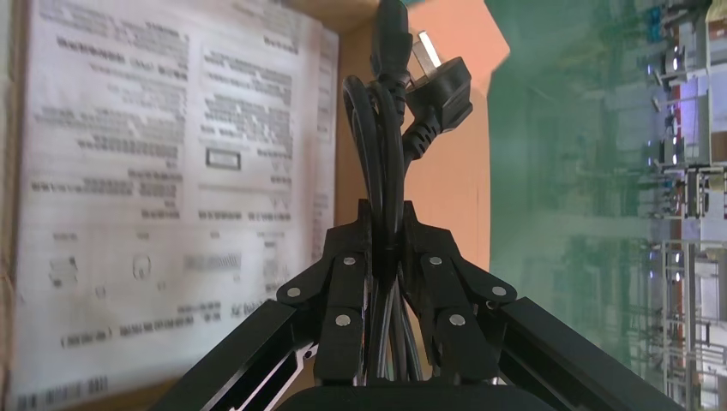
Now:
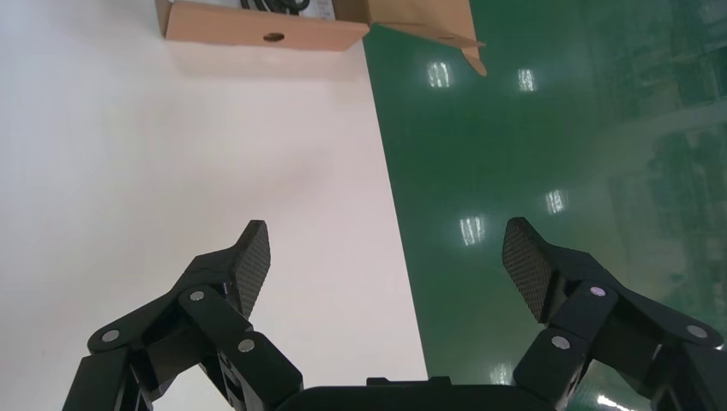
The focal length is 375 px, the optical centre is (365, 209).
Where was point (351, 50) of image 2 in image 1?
hidden
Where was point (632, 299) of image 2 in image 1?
on the gripper
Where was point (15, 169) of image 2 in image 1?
out of view
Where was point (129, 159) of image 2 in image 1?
out of view
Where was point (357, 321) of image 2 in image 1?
out of view
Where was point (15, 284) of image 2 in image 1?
out of view
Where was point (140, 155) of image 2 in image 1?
out of view
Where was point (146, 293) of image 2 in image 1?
out of view
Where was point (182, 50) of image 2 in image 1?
out of view
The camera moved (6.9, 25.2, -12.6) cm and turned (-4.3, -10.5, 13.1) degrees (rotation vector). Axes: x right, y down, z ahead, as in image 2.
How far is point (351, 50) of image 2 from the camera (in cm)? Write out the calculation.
Same point in image 1: hidden, so can't triangulate
Depth ≈ 40.5 cm
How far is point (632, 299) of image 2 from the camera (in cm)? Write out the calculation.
Same point in image 1: it moves with the camera, so can't triangulate
Depth ≈ 9.7 cm
